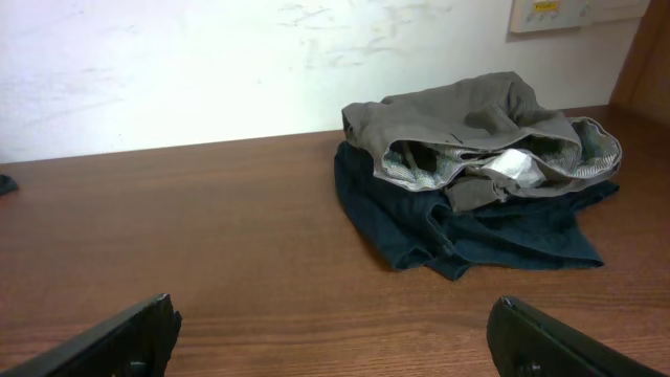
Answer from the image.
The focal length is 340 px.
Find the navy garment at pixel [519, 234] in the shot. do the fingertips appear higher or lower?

Lower.

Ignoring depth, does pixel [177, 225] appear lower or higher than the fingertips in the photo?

Higher.

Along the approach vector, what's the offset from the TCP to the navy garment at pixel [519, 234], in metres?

Approx. 0.210 metres.

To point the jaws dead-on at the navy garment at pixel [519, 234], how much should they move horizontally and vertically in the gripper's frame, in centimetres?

18.1 centimetres to the right and 10.7 centimetres down.

